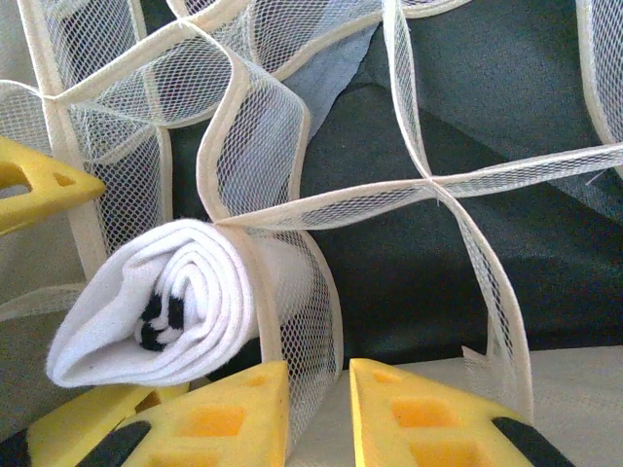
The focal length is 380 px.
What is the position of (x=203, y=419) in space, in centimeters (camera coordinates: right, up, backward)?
(-2.1, -3.5, -7.1)

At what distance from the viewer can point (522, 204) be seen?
0.16 metres

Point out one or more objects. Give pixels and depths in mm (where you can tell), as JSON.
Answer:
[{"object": "dark box", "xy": [487, 117], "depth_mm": 158}, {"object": "mesh divider", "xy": [311, 322]}]

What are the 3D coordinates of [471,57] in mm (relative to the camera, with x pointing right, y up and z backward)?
(66, 74, -158)

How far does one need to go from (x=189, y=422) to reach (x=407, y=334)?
0.12 m

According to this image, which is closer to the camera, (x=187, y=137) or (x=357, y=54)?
(x=357, y=54)

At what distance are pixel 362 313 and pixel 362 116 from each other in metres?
0.09

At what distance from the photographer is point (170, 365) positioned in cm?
10.7

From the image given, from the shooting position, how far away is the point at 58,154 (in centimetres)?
13.6

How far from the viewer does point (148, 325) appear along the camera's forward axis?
11.1 centimetres

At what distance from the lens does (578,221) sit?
151 millimetres

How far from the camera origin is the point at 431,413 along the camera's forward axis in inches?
2.82

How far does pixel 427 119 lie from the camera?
166 millimetres

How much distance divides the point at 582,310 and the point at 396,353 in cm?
7.8

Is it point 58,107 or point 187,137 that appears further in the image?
point 187,137

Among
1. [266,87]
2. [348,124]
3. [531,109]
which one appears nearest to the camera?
[266,87]

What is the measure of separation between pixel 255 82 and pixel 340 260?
88 millimetres

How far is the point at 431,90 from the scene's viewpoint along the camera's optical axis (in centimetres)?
16.3
